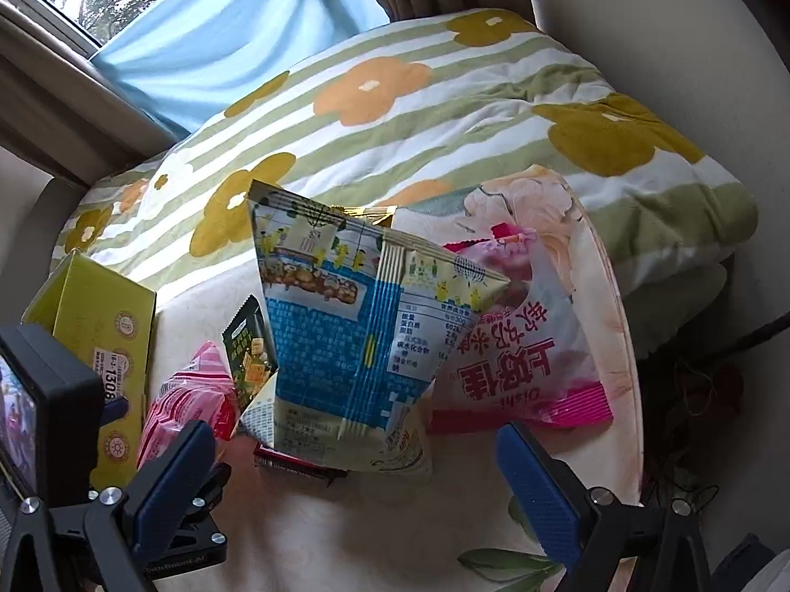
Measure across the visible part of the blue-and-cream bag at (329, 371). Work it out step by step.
Physical size ≈ 9.7 cm
Opposite edges: (299, 458), (381, 227)
Size in pixels = √((381 − 299)² + (458 − 227)²) = 245 px
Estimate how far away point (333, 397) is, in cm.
11.3
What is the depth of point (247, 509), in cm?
20.8
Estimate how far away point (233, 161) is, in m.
0.752
